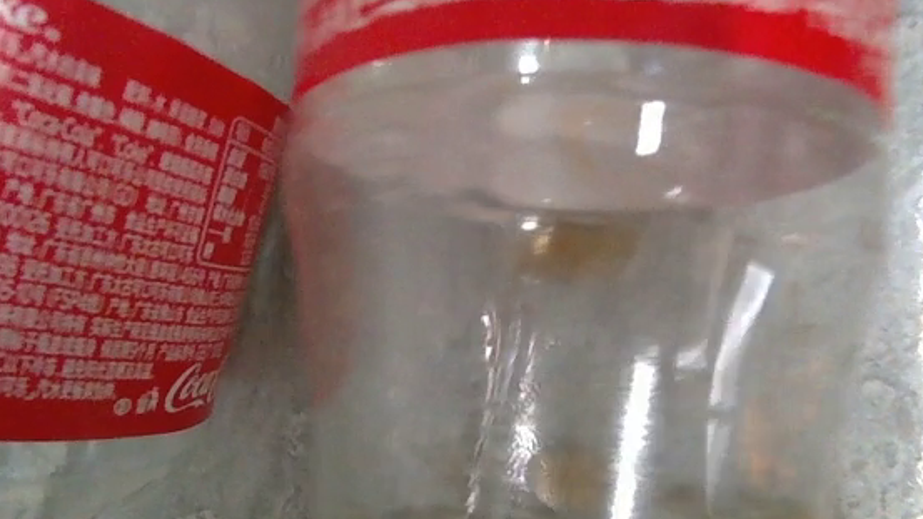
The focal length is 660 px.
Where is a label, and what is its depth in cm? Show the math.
Position in the image: (131, 151)
Endpoints: (132, 20), (132, 434)
Apparent span = 434 - 20 = 414 px
True span ≈ 4.6 cm
Depth = focal length · true span / apparent span = 660 · 4.6 / 414 = 7.3 cm
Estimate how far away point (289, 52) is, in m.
0.11
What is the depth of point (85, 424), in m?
0.07
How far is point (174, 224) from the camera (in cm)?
7.5
